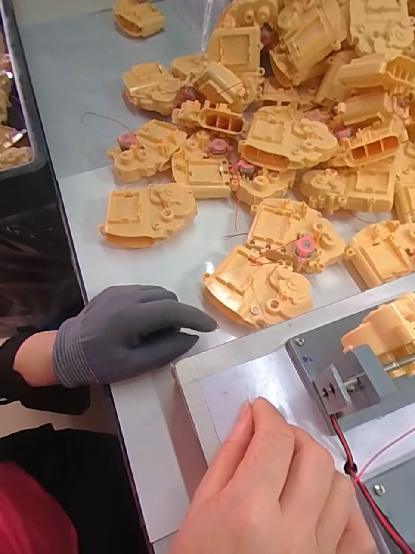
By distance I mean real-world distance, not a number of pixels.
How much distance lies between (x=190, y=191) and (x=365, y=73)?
0.733ft

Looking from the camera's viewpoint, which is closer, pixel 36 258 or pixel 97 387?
pixel 97 387

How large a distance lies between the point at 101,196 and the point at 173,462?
304 millimetres

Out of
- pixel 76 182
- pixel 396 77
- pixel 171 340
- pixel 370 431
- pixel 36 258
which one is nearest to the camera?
pixel 370 431

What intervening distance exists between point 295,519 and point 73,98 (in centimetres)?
55.1

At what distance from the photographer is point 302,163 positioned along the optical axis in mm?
368

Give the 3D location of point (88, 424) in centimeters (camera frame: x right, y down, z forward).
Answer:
(-17.0, 21.0, 48.5)

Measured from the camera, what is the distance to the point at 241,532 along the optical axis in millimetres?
157

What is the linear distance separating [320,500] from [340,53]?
466 millimetres

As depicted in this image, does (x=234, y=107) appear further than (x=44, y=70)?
No

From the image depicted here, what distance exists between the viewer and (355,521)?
17.7 centimetres

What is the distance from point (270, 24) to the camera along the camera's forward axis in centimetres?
44.5

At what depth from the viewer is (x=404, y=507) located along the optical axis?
202 mm

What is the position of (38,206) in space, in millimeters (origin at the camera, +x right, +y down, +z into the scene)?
(-235, -98, 474)

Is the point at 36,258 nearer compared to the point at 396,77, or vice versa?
the point at 396,77

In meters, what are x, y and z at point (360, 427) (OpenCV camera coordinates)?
(0.103, 0.101, 0.228)

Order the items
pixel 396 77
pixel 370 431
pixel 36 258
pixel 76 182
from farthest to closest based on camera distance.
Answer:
pixel 36 258 > pixel 76 182 > pixel 396 77 > pixel 370 431

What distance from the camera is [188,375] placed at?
0.246 m

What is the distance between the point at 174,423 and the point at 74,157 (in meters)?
0.356

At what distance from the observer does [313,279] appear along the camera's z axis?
1.199ft

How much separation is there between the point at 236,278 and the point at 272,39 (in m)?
0.357

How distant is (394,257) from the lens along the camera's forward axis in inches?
13.64

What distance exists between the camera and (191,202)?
1.210 ft
